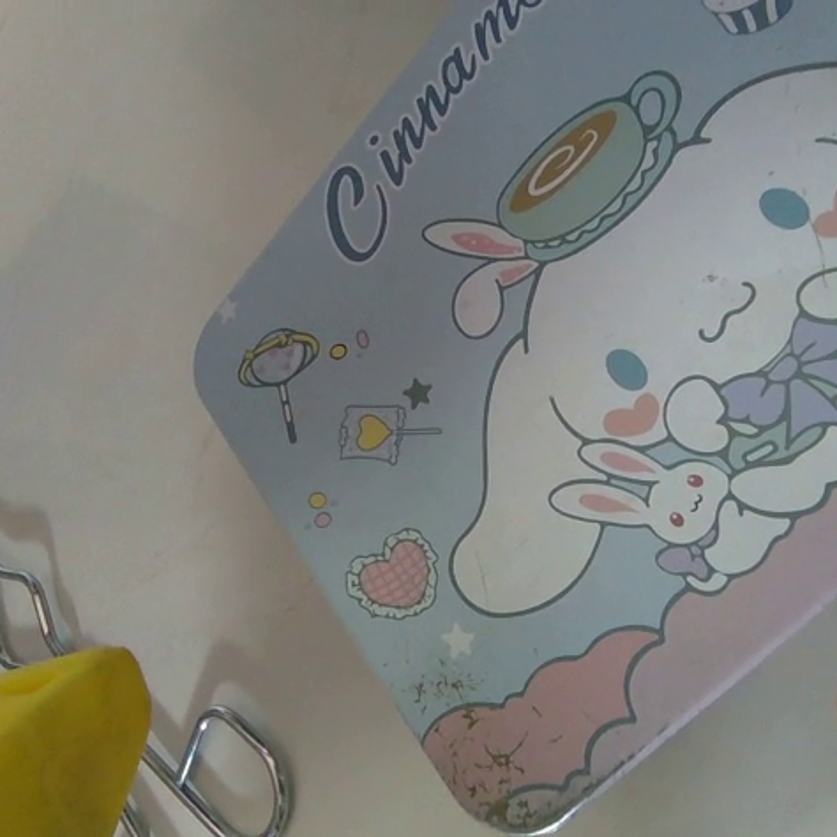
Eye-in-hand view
1. How far does the arm still need to advance before the fingertips are even with the pale-blue cartoon tin @ 620,354 (centimeters)?
Around 4.3 centimeters
2. Checking alignment with the pale-blue cartoon tin @ 620,354: does the arm go left or right?
Right
